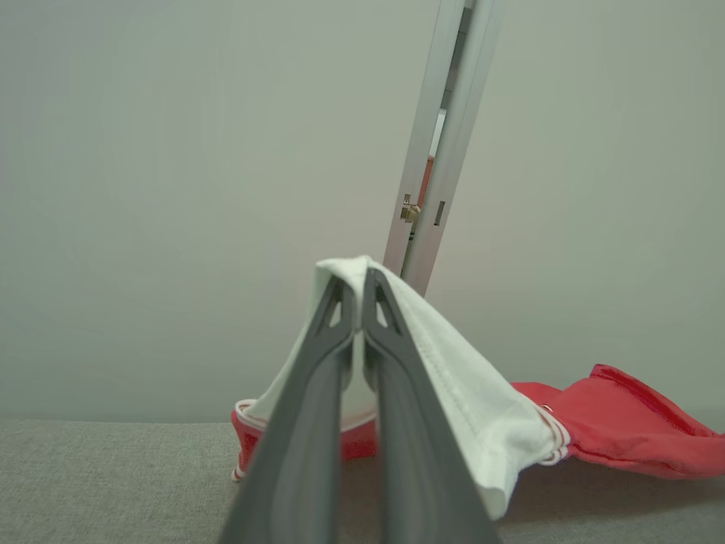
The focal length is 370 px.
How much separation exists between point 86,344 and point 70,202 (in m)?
0.186

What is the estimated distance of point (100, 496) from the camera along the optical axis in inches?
7.37

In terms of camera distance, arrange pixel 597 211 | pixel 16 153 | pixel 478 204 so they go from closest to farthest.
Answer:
pixel 16 153
pixel 478 204
pixel 597 211

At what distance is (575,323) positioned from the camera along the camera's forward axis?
63.8cm

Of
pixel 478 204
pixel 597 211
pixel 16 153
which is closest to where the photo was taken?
pixel 16 153

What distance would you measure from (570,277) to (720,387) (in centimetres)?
55.4

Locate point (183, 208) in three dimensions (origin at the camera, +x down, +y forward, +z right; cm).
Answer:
(-7.6, 42.1, -21.0)

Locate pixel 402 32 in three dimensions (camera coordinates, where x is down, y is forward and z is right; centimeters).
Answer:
(-27.3, 40.8, 4.5)

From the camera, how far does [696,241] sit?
0.637 metres

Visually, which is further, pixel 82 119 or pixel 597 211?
pixel 597 211

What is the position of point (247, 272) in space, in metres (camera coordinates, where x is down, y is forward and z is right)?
(0.000, 0.468, -0.148)

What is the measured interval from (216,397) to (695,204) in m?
0.814

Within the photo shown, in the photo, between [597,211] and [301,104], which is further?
[597,211]

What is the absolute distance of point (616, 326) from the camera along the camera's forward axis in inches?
26.15

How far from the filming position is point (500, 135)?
1.593 ft

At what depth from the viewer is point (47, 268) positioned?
40.9 centimetres

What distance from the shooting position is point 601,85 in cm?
49.3

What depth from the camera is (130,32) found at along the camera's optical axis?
1.132 ft

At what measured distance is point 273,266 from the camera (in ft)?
1.554

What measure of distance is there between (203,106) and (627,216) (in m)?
0.626

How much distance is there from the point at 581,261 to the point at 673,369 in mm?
382

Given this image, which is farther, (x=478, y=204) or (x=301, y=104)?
(x=478, y=204)

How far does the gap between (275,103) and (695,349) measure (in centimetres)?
90.1
